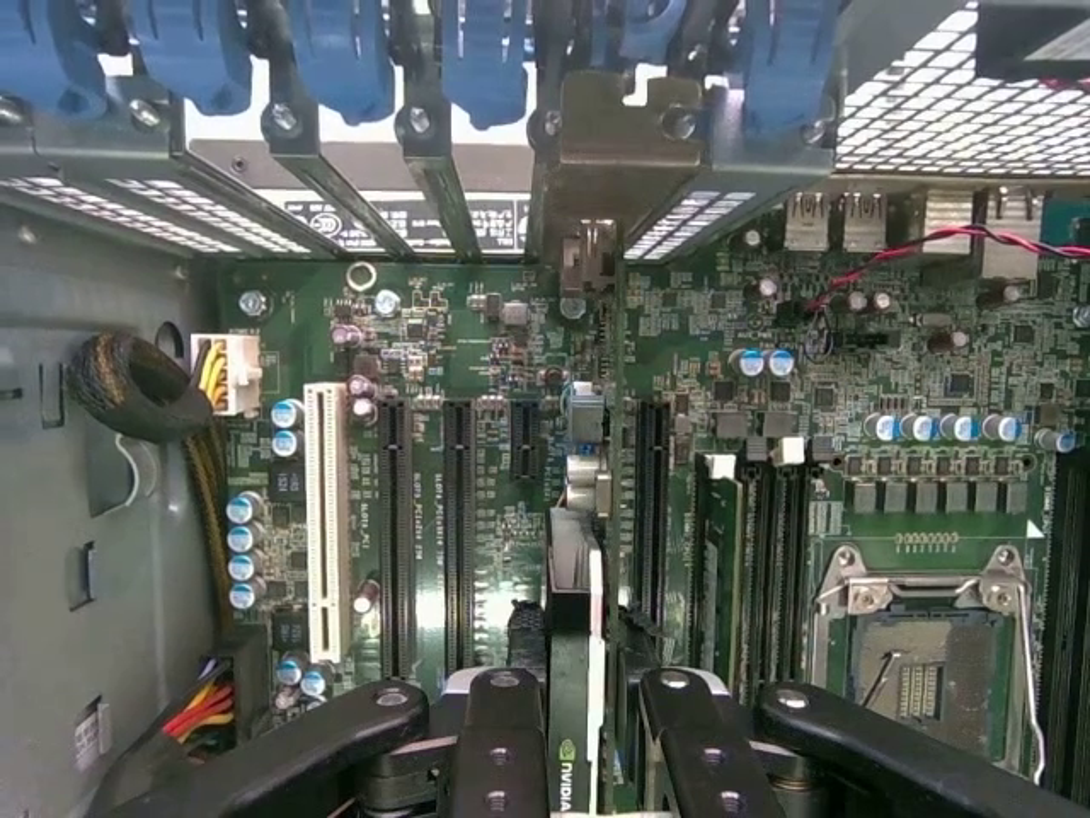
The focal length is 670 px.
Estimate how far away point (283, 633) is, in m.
0.22
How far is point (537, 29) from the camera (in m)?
0.09
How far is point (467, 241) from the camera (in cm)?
18.2
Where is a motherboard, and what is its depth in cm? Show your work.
Location: (814, 486)
Edges: (229, 453), (1051, 513)
Size in the image = √((1051 − 229)² + (513 − 453)²) = 824 px
True size ≈ 27.5 cm
Distance = focal length × true size ÷ size in the image = 670 × 27.5 ÷ 824 = 22.4 cm
